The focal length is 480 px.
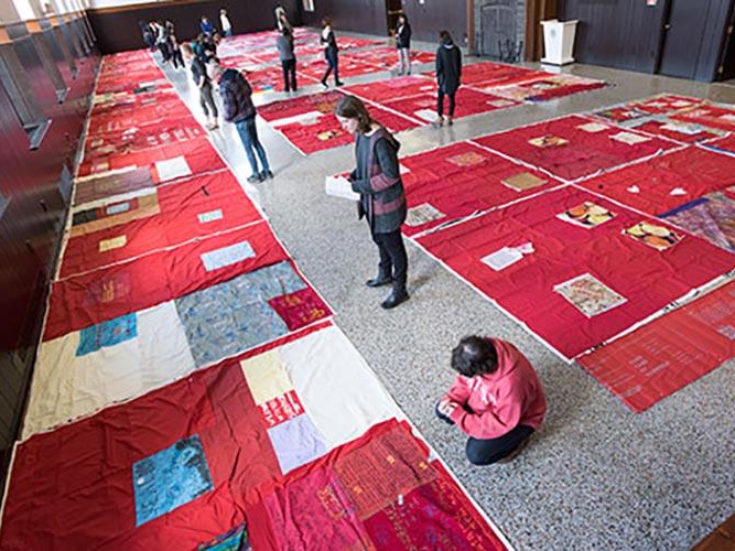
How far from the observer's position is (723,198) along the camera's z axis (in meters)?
4.26

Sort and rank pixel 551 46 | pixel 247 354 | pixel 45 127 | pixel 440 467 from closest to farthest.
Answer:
1. pixel 440 467
2. pixel 247 354
3. pixel 45 127
4. pixel 551 46

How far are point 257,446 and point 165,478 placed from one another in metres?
0.46

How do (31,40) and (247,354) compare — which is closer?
(247,354)

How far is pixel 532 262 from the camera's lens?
3.66 m

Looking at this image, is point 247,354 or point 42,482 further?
point 247,354

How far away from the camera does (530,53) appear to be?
10355mm

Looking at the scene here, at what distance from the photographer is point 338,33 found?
1874 centimetres

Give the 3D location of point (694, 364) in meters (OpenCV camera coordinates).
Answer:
(1.84, 0.50, 2.67)

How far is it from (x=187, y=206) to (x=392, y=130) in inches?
124

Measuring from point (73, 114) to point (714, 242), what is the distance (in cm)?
934

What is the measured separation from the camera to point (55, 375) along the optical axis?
124 inches

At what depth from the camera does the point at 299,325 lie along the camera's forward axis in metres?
3.33

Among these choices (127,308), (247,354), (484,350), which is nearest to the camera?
(484,350)

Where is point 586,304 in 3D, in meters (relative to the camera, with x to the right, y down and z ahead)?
(1.47, 0.20, 3.19)

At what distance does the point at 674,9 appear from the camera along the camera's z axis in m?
7.95

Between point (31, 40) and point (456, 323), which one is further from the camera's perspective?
point (31, 40)

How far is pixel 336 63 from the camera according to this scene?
9759 mm

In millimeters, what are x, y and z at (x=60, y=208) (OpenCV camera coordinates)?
(-3401, -738, 5270)

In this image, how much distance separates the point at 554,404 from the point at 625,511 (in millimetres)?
601

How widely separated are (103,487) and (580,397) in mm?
2504

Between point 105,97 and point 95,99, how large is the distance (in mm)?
236

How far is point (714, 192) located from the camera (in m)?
4.39
